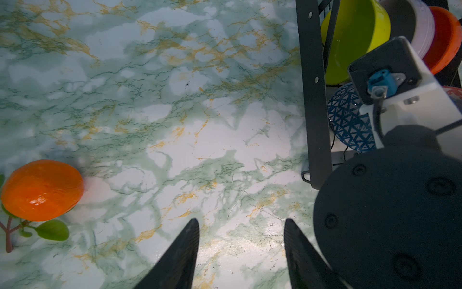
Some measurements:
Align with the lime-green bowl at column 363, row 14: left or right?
Right for the lime-green bowl at column 363, row 14.
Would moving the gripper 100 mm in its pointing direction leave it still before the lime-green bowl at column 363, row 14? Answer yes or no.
yes
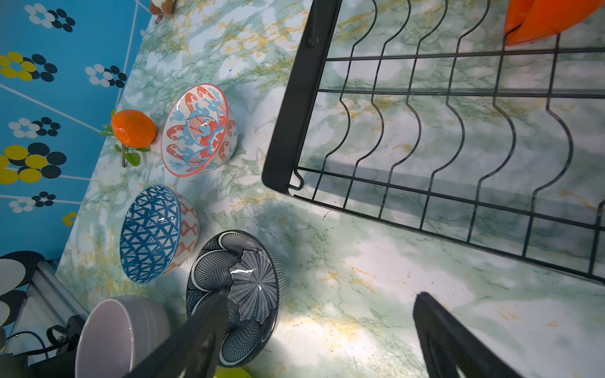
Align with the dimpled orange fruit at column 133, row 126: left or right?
Left for the dimpled orange fruit at column 133, row 126.
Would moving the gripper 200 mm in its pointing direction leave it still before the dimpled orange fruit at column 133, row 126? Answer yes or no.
yes
